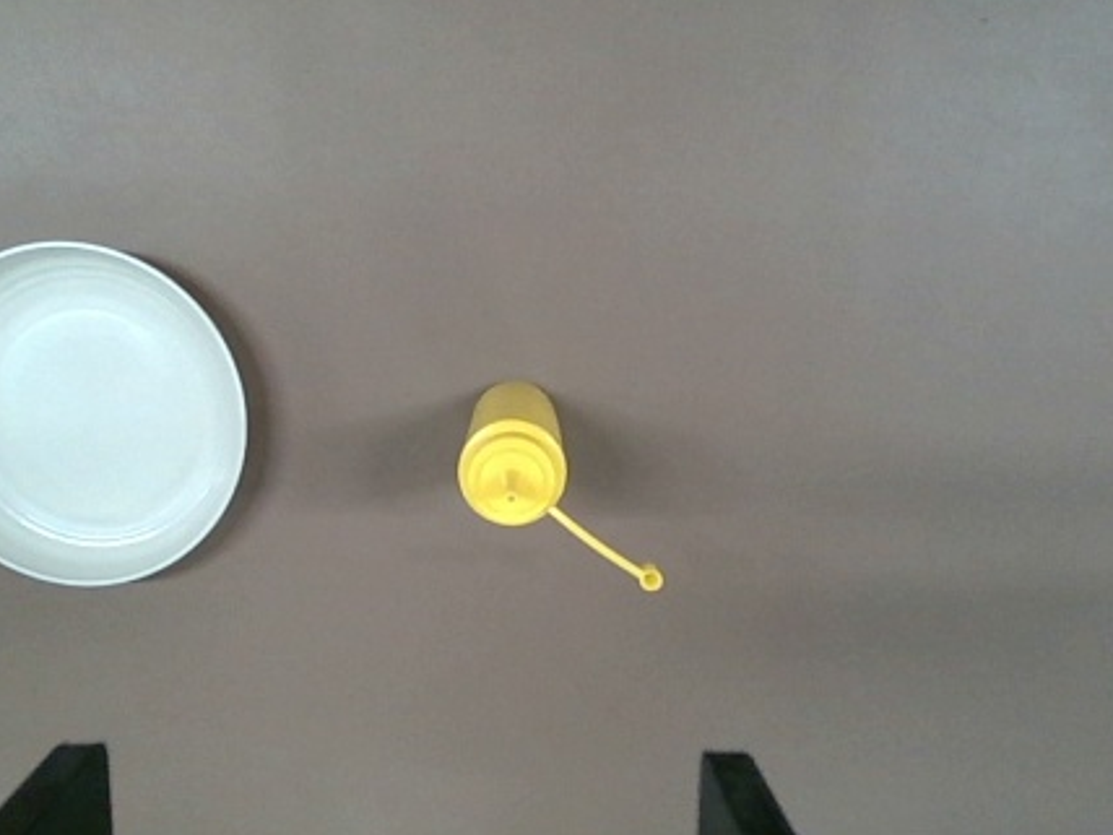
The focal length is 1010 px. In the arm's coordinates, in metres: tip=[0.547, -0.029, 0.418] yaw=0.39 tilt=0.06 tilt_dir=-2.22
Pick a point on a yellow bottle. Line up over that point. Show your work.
Yellow bottle: at (510, 469)
Going straight down, the gripper lands at: (481, 449)
Error right in the picture ≈ 0.013 m
Error up in the picture ≈ -0.008 m
Picture right, in the arm's axes = (cos(yaw), sin(yaw)) = (cos(0.39), sin(0.39)) = (0.925, 0.380)
Picture up, in the arm's axes = (-sin(yaw), cos(yaw)) = (-0.380, 0.925)
Move = error right * picture right + error up * picture up = 0.013 * (0.925, 0.380) + (-0.008) * (-0.380, 0.925) = (0.015, -0.002) m
Target = tip + move = (0.547, -0.029) + (0.015, -0.002) = (0.562, -0.031) m
Length of the move = sqrt(0.015^2 + (-0.002)^2) = 0.015 m
Already lined up (within 0.02 m)? 0.015 < 0.02, so yes
